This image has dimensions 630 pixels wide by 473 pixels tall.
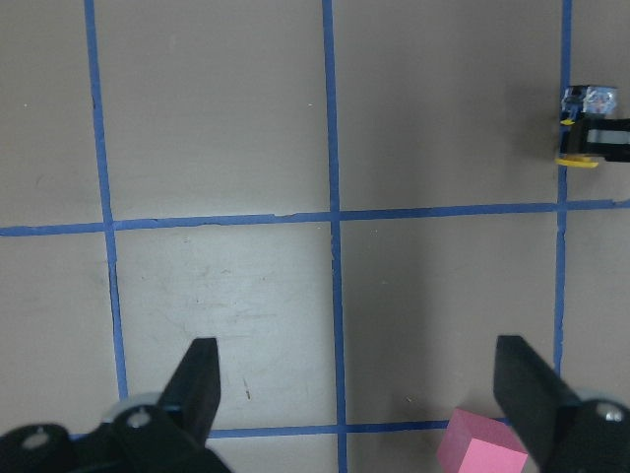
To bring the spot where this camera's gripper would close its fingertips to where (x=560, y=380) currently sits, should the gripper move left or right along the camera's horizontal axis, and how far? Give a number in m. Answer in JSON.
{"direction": "right", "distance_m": 0.048}

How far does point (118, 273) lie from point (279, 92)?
0.255m

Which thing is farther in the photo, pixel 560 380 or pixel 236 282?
pixel 236 282

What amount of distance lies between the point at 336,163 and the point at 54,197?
0.296m

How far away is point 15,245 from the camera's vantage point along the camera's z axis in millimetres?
485

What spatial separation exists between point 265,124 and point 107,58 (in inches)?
6.73

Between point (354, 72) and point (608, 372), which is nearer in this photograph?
point (354, 72)

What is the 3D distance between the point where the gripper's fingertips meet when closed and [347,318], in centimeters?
34.3

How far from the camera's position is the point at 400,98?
0.471 meters

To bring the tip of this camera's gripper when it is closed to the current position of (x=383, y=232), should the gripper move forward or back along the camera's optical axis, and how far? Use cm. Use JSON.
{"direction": "forward", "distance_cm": 32.8}

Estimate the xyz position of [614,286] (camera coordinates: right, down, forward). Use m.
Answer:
(0.316, 0.056, 0.497)

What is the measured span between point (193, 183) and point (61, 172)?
0.137m

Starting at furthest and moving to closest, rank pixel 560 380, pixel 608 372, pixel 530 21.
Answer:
pixel 608 372
pixel 530 21
pixel 560 380

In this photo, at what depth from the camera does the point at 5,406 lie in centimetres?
50.6

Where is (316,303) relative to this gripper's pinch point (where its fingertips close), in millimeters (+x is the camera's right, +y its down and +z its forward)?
(-19, 34, 337)

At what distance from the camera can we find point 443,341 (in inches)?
19.78

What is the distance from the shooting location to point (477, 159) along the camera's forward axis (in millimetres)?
480

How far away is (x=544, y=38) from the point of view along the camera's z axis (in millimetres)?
466

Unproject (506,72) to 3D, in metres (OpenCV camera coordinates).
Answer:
(0.187, -0.166, 0.470)

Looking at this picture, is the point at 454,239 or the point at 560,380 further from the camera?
the point at 454,239

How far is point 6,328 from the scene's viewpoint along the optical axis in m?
0.496

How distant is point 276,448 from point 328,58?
425mm

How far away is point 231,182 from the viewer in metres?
0.480

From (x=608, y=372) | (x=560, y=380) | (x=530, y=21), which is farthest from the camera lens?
(x=608, y=372)

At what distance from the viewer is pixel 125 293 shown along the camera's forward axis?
0.493 m

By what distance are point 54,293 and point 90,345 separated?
0.067 metres

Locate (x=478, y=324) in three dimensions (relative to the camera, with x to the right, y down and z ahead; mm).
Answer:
(169, 97, 501)
